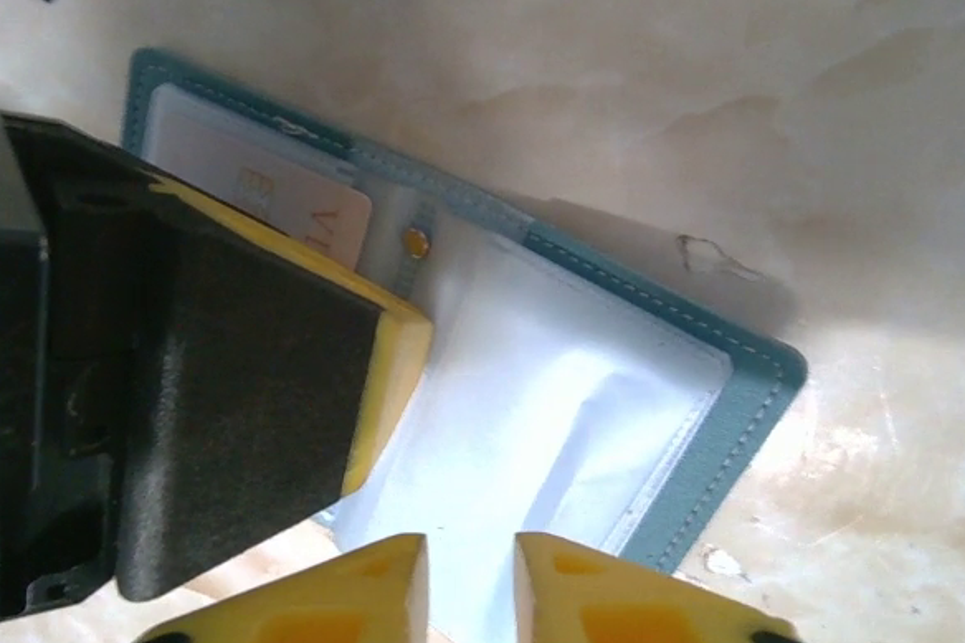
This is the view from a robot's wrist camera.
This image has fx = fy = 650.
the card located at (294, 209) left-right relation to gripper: left
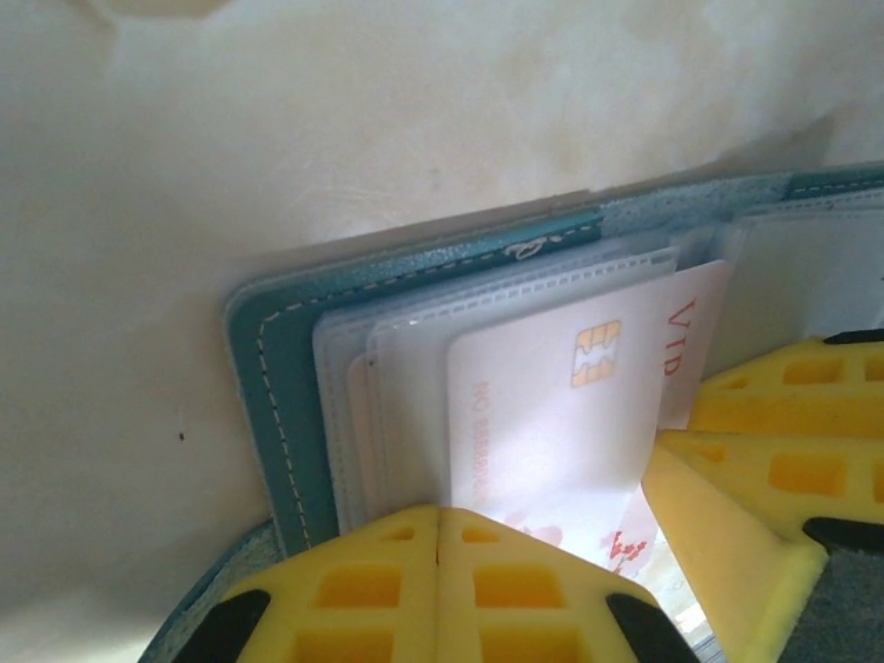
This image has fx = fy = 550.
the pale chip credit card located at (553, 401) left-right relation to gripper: right
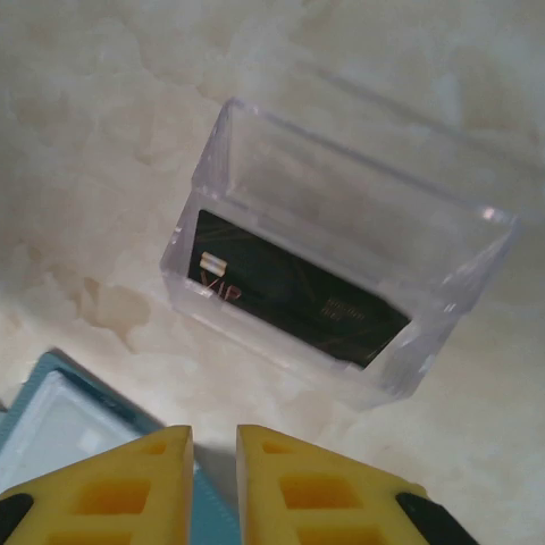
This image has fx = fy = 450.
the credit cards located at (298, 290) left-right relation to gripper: right
